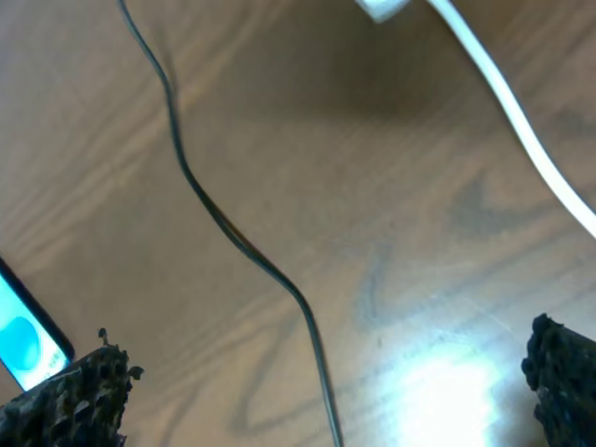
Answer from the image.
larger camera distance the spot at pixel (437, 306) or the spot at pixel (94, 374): spot at pixel (437, 306)
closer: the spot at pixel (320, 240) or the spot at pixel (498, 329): spot at pixel (498, 329)
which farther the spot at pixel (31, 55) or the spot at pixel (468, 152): spot at pixel (31, 55)
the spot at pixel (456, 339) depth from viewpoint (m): 0.254
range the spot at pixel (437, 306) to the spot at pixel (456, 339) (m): 0.024
